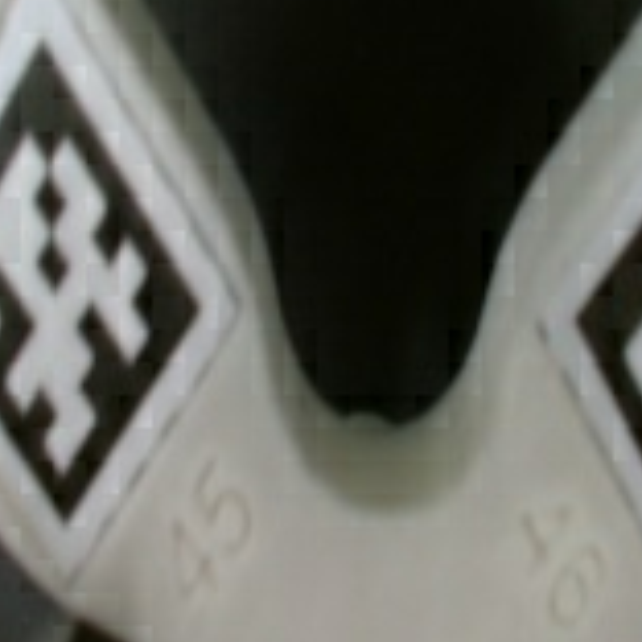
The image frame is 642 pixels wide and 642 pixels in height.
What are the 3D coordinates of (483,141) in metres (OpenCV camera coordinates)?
(0.025, -0.015, 0.098)

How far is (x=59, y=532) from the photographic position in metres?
0.07

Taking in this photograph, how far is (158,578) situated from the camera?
68 millimetres

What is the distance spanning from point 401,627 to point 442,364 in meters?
0.04

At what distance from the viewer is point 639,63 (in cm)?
6.1

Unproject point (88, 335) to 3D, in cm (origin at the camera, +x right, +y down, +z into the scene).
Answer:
(-2.2, 0.1, 6.4)

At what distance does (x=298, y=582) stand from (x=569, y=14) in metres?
0.06

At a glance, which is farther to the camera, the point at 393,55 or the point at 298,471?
the point at 393,55

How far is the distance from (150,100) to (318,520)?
2.8cm

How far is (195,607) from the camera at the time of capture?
0.225ft

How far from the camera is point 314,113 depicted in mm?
99

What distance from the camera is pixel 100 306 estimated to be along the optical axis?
6.4cm

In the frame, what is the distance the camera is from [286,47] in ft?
0.32

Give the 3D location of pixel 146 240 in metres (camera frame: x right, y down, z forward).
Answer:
(-0.017, -0.004, 0.062)

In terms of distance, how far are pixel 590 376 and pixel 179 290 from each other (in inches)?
1.57

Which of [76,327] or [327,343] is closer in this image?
[76,327]

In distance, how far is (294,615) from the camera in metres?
0.07

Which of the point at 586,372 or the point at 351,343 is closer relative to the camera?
the point at 586,372

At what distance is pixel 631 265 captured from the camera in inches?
2.34

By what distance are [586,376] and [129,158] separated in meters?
0.04

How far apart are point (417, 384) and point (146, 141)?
0.184ft
